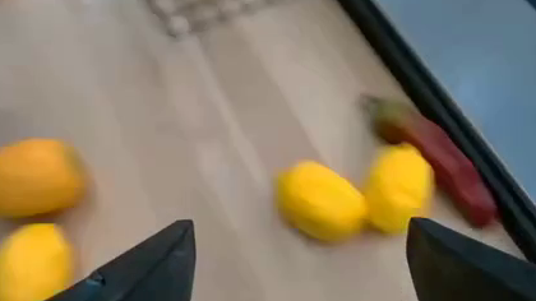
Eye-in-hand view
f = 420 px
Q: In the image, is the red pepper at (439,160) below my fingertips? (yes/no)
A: No
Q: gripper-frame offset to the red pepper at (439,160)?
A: 12.9 centimetres right; 4.7 centimetres down; 20.3 centimetres forward
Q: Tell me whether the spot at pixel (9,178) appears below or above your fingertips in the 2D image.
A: Above
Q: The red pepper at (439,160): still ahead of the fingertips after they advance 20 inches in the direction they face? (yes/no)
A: No
